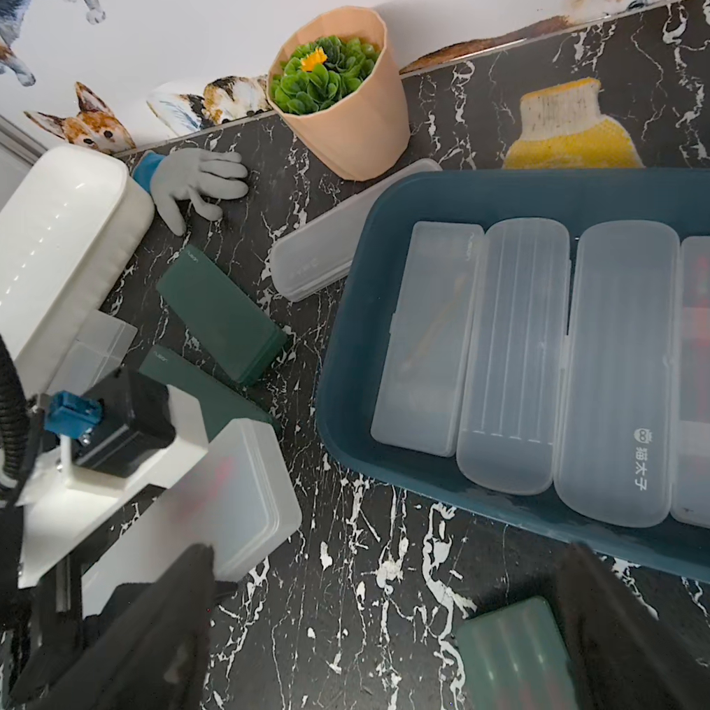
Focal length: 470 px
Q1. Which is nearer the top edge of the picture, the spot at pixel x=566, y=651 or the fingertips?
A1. the fingertips

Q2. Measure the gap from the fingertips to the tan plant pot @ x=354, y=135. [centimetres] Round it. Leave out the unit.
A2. 44

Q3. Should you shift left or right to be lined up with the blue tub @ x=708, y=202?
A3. right

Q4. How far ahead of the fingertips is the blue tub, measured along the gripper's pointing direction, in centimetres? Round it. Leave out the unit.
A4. 28

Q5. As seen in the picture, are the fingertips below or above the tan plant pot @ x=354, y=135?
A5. below

